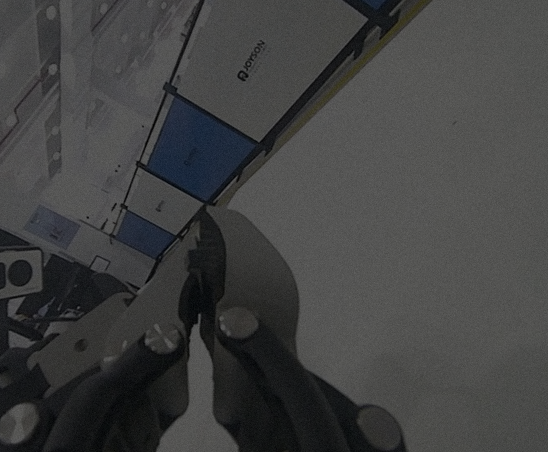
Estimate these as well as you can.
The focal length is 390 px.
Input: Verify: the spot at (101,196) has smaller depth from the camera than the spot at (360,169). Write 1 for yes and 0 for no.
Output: 0
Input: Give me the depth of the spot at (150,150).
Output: Roughly 3.62 metres from the viewpoint.
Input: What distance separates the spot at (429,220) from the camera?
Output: 0.26 metres.
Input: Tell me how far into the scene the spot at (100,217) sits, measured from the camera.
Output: The camera is 6.06 metres from the spot at (100,217).
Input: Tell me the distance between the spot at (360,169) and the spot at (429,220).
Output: About 0.12 metres, straight-line.
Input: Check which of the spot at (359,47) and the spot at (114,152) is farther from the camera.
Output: The spot at (114,152), by depth.
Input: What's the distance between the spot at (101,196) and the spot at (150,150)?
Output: Estimated: 3.09 metres.
